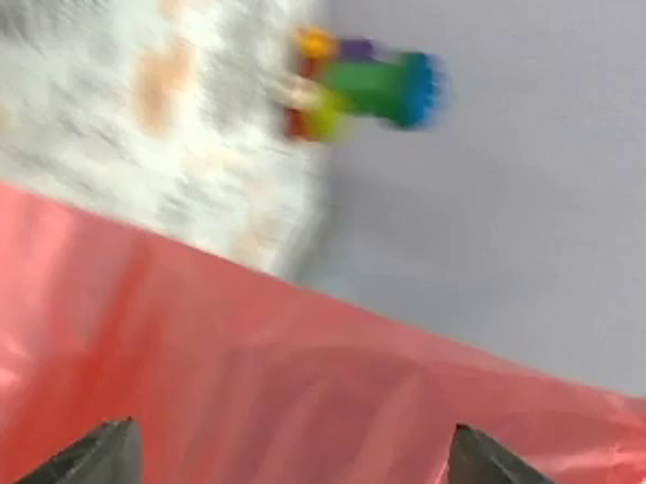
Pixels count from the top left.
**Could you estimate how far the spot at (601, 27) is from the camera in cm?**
82.4 centimeters.

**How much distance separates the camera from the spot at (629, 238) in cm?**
90.8 centimeters.

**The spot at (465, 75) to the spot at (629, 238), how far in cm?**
24.3 centimeters.

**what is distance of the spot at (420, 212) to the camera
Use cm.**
96.2 centimeters.

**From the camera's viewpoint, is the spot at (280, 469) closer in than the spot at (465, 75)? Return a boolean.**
True

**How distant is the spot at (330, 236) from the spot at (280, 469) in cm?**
72.0 centimeters.

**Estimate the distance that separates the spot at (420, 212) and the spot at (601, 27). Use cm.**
26.3 centimeters.

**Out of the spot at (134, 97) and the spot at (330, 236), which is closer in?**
The spot at (134, 97).

